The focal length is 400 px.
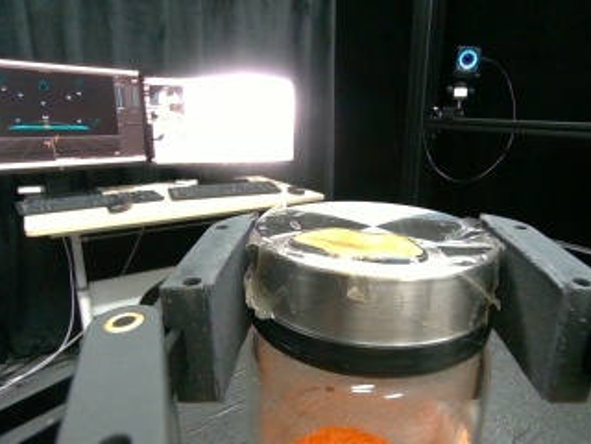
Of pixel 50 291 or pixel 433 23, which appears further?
pixel 50 291

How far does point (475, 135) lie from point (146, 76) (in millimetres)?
1211

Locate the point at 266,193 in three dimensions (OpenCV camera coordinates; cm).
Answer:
(-10.9, -11.2, 158.8)

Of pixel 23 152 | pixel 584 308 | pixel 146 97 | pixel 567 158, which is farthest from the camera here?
pixel 146 97

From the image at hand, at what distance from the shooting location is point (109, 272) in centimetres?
152.4

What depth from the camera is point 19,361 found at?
167.5 centimetres

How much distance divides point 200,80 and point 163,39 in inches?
10.43

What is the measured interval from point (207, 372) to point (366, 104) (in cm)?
144.9

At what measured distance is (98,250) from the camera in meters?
1.492

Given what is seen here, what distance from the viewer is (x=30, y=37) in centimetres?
148.6

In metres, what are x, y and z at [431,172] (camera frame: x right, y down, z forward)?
(0.456, -0.164, 1.315)

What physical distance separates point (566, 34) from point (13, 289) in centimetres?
203.3

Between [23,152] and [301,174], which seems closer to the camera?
[23,152]

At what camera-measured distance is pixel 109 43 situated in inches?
63.45

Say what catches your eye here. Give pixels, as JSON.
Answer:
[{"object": "steel lid", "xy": [375, 278]}]

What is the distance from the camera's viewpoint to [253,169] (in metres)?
1.908

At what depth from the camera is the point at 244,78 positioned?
171.4cm

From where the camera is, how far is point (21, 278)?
1.630 meters
